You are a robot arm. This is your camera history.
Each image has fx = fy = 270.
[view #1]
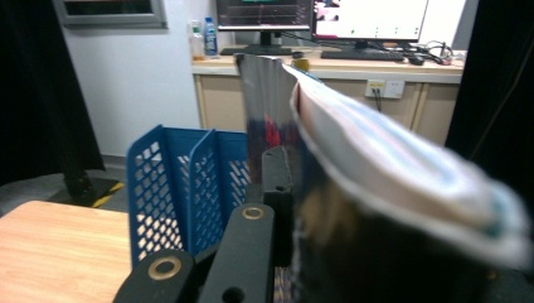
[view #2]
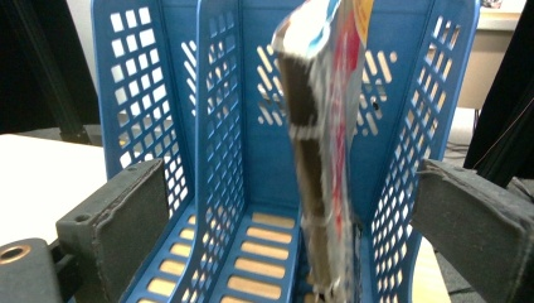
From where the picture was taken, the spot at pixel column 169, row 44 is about 0.29 m away.
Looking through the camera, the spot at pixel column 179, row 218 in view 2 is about 0.36 m away.
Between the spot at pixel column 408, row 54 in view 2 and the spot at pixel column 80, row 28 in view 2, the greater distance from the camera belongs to the spot at pixel column 80, row 28 in view 2.
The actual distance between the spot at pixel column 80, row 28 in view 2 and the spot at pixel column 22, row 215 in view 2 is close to 1.50 m.
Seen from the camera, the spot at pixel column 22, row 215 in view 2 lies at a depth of 0.38 m.
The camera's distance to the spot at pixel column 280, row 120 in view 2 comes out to 0.31 m.
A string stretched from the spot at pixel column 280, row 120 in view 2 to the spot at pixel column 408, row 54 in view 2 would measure 0.14 m.
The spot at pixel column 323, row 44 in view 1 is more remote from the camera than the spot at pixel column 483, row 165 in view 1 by 0.64 m.
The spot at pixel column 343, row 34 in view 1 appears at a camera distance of 1.61 m.
